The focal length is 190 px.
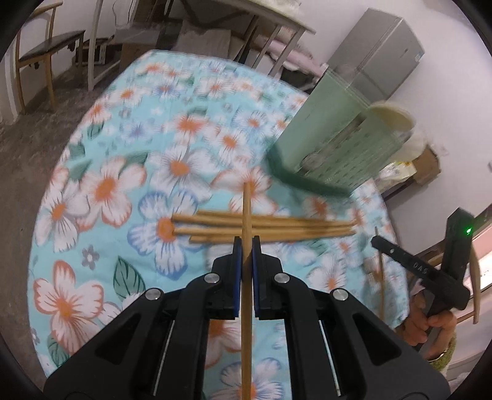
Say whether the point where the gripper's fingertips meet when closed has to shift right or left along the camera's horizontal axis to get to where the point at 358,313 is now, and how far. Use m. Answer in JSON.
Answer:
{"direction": "right", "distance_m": 0.041}

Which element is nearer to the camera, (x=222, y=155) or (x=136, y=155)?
(x=136, y=155)

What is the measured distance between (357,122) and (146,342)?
0.730 feet

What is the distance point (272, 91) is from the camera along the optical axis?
349mm

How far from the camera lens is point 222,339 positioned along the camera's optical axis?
0.113 metres

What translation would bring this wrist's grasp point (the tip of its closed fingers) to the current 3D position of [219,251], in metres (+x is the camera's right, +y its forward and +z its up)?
(-0.023, 0.021, -0.011)

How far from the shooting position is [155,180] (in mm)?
147

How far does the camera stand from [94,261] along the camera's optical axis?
0.099 m

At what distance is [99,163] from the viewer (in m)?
0.135

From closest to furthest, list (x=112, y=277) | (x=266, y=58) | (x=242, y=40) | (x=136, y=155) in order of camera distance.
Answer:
(x=112, y=277) → (x=136, y=155) → (x=242, y=40) → (x=266, y=58)

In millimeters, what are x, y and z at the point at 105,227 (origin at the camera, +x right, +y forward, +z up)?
(-109, 114, -25)

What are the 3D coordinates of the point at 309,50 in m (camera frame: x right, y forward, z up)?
(0.722, 1.620, 1.683)

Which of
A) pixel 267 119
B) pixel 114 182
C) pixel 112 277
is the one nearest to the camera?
pixel 112 277

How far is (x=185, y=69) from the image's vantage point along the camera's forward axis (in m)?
0.281

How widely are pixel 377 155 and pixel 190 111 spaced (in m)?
0.256

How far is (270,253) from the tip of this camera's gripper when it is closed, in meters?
0.051

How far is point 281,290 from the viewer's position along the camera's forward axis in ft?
0.233

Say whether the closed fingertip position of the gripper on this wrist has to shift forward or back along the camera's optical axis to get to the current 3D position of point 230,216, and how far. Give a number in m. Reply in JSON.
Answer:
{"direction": "forward", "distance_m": 0.040}

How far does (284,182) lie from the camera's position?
0.231 metres

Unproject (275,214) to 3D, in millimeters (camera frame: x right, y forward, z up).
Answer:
(30, 199, -20)

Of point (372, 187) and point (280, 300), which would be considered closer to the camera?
point (280, 300)

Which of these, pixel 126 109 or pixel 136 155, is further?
pixel 126 109

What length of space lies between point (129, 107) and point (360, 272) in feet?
1.260

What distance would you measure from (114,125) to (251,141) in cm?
17.3

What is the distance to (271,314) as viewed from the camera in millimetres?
64

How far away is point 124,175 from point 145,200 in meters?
0.030

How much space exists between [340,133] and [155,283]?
216 mm
